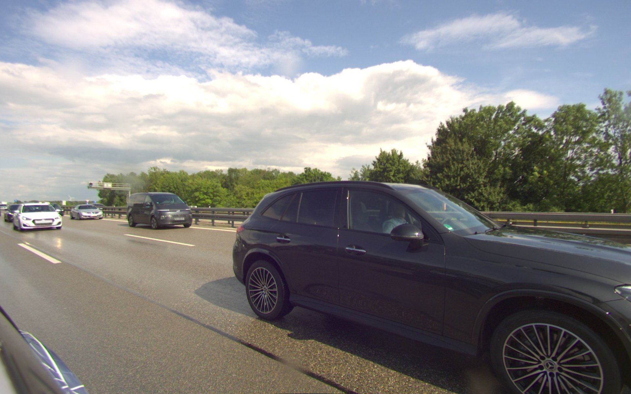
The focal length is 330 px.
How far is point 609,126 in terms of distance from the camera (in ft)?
89.2

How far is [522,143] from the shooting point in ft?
102

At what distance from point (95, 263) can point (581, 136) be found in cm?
3702

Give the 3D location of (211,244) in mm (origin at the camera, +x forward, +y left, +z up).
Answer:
(11101, 3358, -1587)

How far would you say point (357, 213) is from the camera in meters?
4.43

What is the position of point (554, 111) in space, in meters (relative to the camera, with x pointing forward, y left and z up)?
(30.13, -22.44, 7.54)

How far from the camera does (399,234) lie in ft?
14.7

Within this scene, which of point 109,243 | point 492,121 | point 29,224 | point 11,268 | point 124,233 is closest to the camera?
point 11,268

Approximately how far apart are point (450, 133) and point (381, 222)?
118ft

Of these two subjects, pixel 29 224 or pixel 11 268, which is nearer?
pixel 11 268

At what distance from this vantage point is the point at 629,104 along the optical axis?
2766 cm

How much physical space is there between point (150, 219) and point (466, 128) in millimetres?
31342

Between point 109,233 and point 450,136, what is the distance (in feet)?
117

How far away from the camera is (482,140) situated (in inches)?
1433

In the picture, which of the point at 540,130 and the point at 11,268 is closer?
the point at 11,268

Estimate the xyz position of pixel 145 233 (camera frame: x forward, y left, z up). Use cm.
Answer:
(1528, 771, -171)

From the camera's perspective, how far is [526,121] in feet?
115

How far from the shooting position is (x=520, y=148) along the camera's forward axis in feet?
112

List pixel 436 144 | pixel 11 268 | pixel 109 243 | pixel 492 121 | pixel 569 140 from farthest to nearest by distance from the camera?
pixel 436 144, pixel 492 121, pixel 569 140, pixel 109 243, pixel 11 268

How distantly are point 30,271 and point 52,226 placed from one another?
45.1 ft

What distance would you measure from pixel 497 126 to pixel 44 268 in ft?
115

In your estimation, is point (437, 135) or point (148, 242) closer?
point (148, 242)

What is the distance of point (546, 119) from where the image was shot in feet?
105
